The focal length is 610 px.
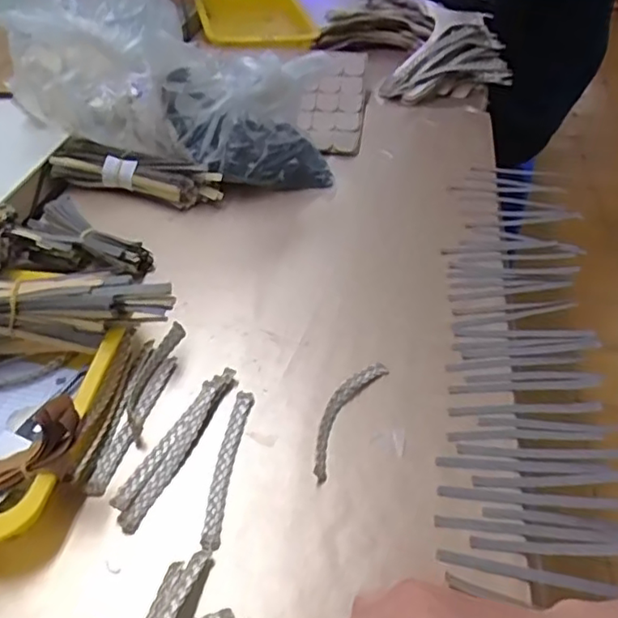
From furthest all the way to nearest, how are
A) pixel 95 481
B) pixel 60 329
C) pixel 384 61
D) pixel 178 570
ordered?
pixel 384 61 → pixel 60 329 → pixel 95 481 → pixel 178 570

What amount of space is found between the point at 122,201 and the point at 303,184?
217 mm

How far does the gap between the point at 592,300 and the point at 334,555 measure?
1.496 meters

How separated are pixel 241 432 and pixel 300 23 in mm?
910

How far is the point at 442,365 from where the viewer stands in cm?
55.2

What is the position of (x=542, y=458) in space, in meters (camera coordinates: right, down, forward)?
(0.183, 0.117, 0.481)

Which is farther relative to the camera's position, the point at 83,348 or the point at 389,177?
the point at 389,177

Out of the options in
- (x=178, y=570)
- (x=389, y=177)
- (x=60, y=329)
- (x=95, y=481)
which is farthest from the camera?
(x=389, y=177)

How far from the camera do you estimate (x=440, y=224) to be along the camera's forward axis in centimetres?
69.9

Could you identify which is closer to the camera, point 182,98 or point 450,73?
point 182,98

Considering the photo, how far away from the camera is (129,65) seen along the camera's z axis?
2.298 ft

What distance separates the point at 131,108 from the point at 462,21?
0.569 meters

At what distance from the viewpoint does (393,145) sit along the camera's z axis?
82.1 cm

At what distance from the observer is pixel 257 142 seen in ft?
2.452

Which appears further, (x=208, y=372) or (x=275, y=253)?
(x=275, y=253)

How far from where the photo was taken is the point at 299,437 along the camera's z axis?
0.495 meters

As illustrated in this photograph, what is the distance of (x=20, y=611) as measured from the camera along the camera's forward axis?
1.296 ft

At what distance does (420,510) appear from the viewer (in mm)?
450

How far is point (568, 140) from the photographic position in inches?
97.19

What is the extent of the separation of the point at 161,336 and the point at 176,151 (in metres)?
0.273

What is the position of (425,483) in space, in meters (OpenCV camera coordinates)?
(0.089, 0.133, 0.467)

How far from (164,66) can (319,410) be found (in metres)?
0.439

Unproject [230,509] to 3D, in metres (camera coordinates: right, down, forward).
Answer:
(-0.057, 0.146, 0.450)
